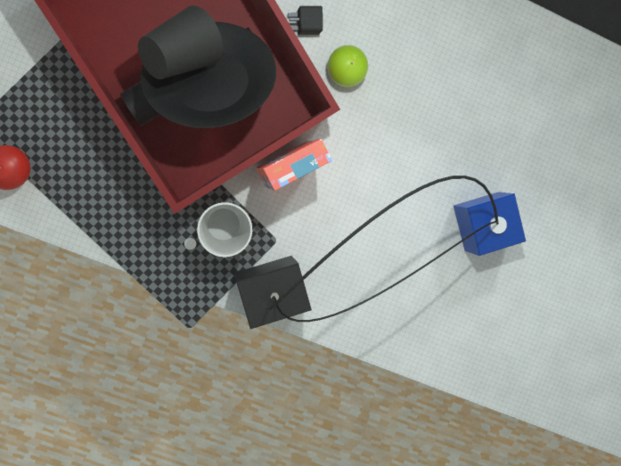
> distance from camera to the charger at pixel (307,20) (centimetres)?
112.6 centimeters
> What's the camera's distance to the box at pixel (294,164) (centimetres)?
102.4 centimeters
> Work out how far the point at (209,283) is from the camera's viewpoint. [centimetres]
118.5 centimeters
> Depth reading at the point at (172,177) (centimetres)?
115.5 centimeters
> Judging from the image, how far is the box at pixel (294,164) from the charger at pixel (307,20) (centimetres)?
26.7 centimeters
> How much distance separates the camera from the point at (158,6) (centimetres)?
112.5 centimeters
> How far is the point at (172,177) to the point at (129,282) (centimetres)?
102.1 centimeters
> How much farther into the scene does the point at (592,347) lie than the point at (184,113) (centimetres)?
28.2 centimeters
